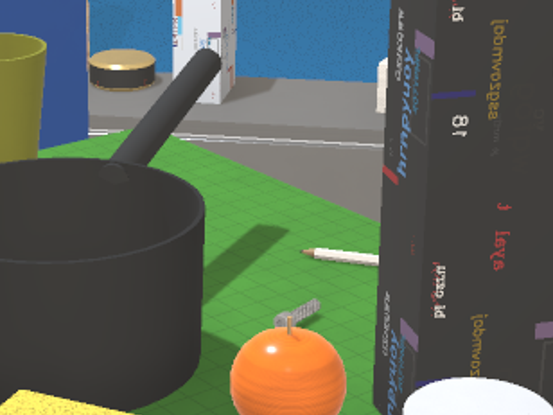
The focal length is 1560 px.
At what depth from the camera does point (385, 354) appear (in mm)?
849

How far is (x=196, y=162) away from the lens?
4.100 ft

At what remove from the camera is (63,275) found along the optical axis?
32.08 inches

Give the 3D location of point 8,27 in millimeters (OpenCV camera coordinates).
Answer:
(-235, -157, 1348)

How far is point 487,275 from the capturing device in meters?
0.798

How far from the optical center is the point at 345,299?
1008 mm

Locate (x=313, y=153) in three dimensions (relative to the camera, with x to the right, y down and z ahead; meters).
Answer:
(0.043, -0.064, 1.841)

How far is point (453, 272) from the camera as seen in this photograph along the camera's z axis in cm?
79.1

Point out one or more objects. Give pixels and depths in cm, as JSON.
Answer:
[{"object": "pot", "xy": [65, 308], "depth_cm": 82.2}]

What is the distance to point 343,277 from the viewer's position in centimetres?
104.1

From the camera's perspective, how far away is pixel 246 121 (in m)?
1.857
